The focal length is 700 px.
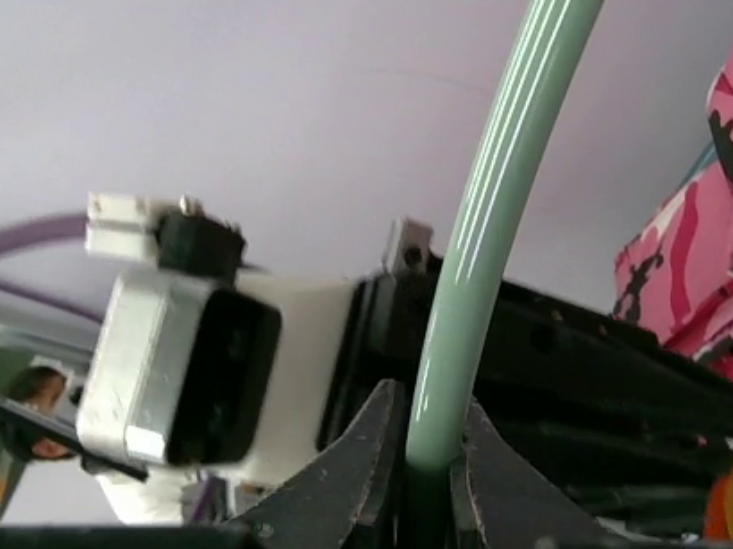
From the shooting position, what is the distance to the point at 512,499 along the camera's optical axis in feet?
0.272

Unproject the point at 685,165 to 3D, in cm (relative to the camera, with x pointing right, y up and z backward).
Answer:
(35.6, 12.2, -75.2)

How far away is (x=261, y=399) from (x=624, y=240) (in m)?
0.702

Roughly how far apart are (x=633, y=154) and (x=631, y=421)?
633 mm

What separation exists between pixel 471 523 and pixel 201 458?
101 mm

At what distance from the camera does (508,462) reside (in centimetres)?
9.6

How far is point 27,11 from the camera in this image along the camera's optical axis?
0.655 meters

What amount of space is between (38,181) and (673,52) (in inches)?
25.64

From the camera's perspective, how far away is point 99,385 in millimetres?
162

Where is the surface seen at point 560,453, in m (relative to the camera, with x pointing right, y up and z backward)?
(0.051, -0.047, -0.177)

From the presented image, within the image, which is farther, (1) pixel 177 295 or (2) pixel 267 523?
(1) pixel 177 295

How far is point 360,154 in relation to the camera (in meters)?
0.735

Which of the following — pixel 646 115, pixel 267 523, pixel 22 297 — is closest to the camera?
pixel 267 523

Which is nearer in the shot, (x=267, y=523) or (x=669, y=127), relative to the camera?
(x=267, y=523)

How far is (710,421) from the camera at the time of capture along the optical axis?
17.1 cm

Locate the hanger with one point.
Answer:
(499, 185)

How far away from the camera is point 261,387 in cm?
18.1

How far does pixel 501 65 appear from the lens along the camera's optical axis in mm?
692
